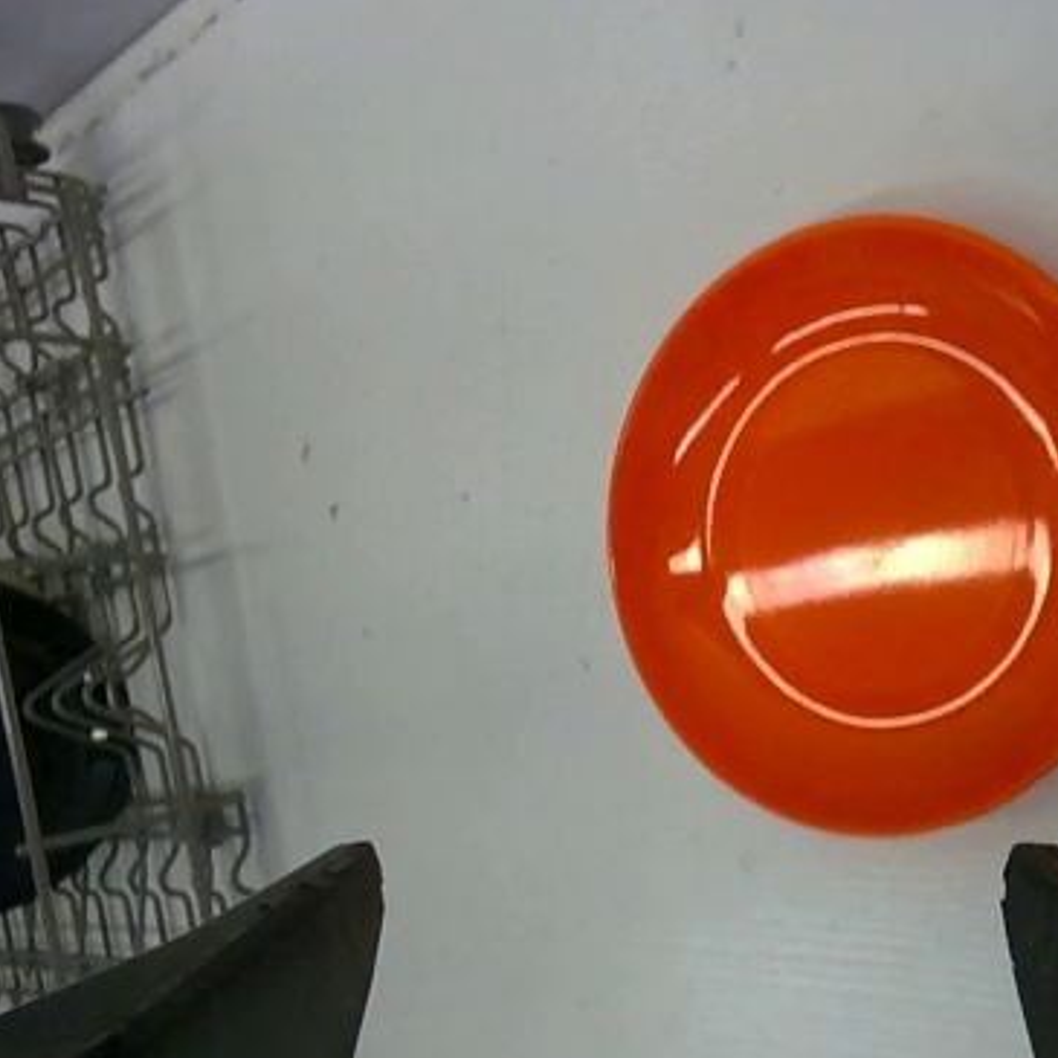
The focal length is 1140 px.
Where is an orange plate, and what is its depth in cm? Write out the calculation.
Pixel: (882, 500)
Edges: (882, 218), (882, 833)
Size in pixels = 833 − 218 = 615 px
Actual size ≈ 14.6 cm
Depth = focal length × actual size ÷ size in pixels = 1140 × 14.6 ÷ 615 = 27.1 cm
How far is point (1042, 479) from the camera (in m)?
0.257
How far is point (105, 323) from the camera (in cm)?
48.3
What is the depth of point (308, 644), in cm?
43.7
